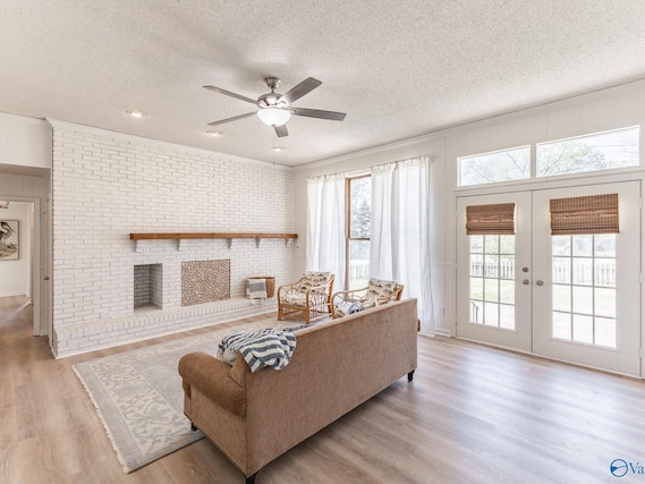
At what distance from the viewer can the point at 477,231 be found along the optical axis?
436 centimetres

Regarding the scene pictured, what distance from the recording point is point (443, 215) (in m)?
4.70

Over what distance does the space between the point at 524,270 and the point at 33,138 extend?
634cm

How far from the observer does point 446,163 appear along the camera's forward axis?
4.65 meters

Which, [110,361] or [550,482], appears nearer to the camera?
[550,482]

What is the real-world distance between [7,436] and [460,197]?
5146 mm

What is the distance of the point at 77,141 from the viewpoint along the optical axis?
4.22 meters

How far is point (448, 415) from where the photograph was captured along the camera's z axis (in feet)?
8.56

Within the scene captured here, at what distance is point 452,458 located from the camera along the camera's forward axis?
6.90 feet

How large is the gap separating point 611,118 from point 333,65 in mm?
2979

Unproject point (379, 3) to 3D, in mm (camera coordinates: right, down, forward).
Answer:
(362, -1523, 2084)

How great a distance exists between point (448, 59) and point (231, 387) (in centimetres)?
298

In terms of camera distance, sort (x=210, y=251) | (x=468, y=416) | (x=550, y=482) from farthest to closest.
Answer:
1. (x=210, y=251)
2. (x=468, y=416)
3. (x=550, y=482)

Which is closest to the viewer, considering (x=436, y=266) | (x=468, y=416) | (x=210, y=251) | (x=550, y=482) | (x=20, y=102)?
(x=550, y=482)

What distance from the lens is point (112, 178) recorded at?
454cm

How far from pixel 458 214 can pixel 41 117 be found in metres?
5.53

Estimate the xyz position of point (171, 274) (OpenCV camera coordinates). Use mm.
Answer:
(-2397, 522, 5123)

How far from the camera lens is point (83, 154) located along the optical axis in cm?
427

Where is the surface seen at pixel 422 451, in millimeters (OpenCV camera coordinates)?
(662, 1393, 2169)

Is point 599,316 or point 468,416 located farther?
point 599,316

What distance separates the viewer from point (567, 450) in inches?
86.0

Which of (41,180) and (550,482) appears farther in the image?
(41,180)

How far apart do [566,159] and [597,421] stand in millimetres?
2693
